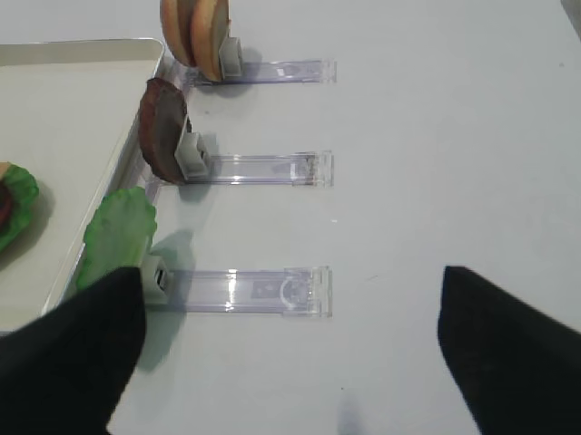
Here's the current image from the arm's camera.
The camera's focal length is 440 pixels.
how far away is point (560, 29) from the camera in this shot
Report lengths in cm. 51.3 centimetres.
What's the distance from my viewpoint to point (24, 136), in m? 0.487 metres.
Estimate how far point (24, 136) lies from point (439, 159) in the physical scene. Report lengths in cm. 43.7 centimetres.
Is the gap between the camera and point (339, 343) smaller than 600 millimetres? Yes.
